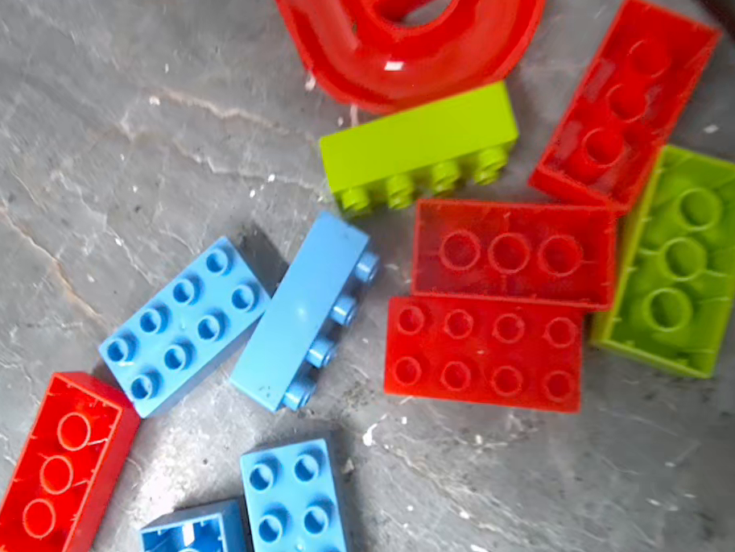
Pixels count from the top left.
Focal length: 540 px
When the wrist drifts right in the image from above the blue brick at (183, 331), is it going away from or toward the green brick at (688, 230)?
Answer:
toward
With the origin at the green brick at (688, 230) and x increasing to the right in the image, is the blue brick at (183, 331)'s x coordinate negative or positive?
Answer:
negative
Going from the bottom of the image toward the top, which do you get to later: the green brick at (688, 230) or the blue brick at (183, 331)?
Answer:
the green brick
